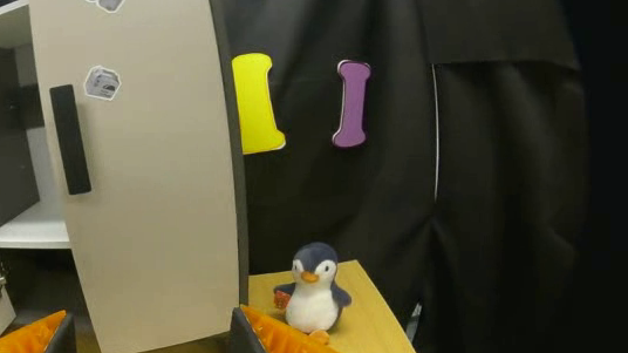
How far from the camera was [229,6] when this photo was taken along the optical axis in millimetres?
871

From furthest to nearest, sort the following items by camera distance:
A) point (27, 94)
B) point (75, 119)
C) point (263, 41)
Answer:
point (263, 41)
point (27, 94)
point (75, 119)

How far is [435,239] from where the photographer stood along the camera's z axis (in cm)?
119.4

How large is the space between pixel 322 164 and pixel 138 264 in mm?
691

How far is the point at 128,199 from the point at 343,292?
490mm

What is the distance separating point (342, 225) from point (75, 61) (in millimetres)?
931

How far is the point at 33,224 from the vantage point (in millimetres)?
511

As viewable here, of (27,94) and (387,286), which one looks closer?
(27,94)

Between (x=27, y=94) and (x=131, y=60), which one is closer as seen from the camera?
(x=131, y=60)

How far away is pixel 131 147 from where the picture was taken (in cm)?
39.9

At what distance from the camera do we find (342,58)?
0.997m

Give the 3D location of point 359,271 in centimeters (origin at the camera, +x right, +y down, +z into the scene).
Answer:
(14.9, 28.9, 96.9)

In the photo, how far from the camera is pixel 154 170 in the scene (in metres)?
0.420

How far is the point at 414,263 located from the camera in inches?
47.85

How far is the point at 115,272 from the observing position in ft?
1.389

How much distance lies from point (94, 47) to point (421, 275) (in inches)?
49.99

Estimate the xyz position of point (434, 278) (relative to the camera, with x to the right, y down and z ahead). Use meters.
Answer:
(0.497, 0.385, 1.184)

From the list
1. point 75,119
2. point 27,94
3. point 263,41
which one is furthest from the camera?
point 263,41

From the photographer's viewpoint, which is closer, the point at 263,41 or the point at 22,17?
the point at 22,17

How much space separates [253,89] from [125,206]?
2.033ft

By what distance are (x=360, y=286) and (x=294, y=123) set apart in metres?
0.526

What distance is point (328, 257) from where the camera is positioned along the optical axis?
678mm

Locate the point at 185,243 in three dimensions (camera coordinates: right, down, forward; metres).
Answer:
(-0.177, 0.107, 0.465)
